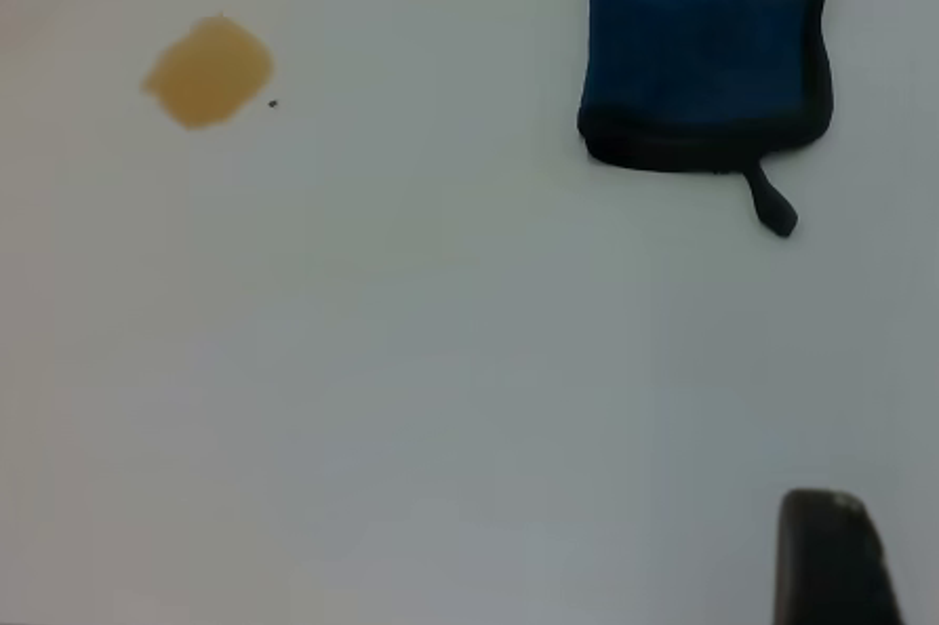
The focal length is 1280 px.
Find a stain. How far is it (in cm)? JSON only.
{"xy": [217, 66], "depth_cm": 60.7}
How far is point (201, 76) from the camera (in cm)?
60.4
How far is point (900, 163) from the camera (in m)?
0.557
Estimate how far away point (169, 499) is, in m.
0.487
